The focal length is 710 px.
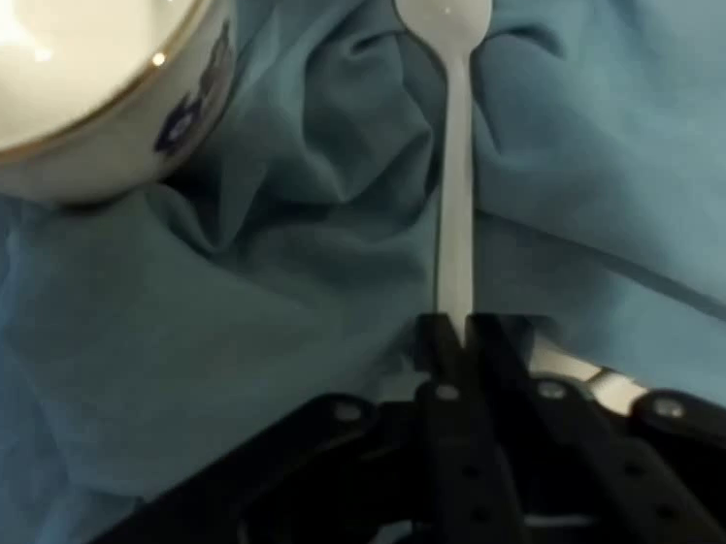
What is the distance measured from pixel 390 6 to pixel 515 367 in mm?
95

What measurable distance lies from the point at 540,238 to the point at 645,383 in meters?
0.060

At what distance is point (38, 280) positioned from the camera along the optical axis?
0.150m

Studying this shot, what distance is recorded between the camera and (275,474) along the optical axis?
102 mm

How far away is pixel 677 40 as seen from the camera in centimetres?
19.5

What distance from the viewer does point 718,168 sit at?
7.69 inches

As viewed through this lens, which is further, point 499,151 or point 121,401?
point 499,151

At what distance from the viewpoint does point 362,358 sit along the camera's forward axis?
0.560 feet

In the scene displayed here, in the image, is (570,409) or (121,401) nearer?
(570,409)

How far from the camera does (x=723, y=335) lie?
20.6 centimetres

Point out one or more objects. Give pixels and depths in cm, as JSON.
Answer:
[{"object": "cup", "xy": [108, 158], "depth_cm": 12.2}, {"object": "spoon", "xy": [456, 144], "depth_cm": 17.5}, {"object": "rumpled blue cloth", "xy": [145, 337], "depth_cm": 15.7}]

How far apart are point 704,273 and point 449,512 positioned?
4.97 inches

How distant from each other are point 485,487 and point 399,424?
3.3 centimetres

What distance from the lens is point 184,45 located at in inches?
4.04

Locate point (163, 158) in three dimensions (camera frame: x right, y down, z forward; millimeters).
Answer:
(-41, -23, 145)

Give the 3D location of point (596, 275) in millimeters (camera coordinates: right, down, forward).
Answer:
(62, 1, 193)

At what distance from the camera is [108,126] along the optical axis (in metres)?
0.104

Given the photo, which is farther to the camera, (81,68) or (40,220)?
(81,68)
